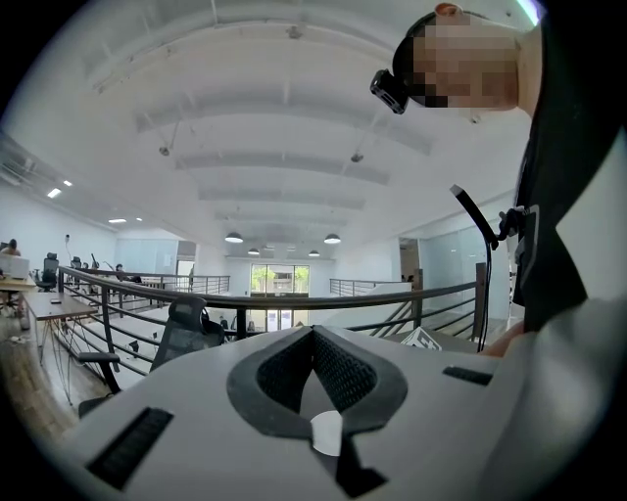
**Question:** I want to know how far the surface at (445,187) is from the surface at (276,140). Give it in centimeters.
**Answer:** The distance of the surface at (445,187) from the surface at (276,140) is about 356.8 cm.

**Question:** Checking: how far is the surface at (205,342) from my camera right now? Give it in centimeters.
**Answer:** In camera coordinates, the surface at (205,342) has a depth of 55.1 cm.

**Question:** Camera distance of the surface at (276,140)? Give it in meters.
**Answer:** Seen from the camera, the surface at (276,140) lies at a depth of 2.637 m.

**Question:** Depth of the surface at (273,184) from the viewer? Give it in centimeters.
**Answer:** The surface at (273,184) is at a depth of 416.8 cm.

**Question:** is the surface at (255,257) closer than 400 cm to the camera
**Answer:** No.

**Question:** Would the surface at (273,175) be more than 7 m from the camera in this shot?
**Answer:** No.

